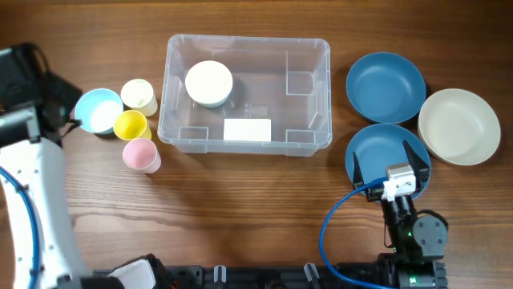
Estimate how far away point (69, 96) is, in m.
0.623
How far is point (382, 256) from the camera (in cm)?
71.4
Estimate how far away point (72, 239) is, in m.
0.437
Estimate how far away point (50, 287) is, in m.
0.382
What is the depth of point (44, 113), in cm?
46.0
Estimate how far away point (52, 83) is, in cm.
60.9
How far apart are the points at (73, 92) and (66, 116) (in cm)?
4.3
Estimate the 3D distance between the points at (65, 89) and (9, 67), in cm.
14.1
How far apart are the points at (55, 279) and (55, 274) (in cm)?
0.6
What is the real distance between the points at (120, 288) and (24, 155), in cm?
20.3
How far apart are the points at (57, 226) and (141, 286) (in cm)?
26.0
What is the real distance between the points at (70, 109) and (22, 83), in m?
0.143
